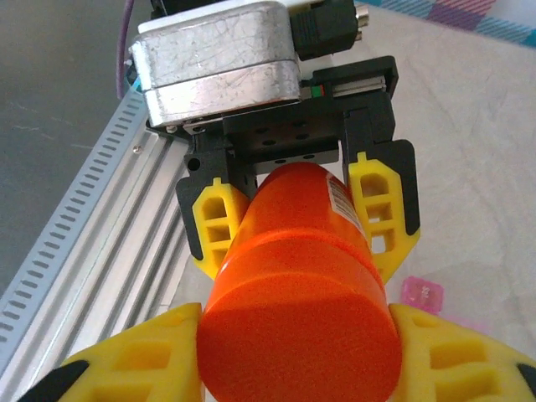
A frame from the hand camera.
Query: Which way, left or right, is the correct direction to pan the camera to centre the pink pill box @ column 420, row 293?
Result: right
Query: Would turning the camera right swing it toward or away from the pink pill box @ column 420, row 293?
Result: toward
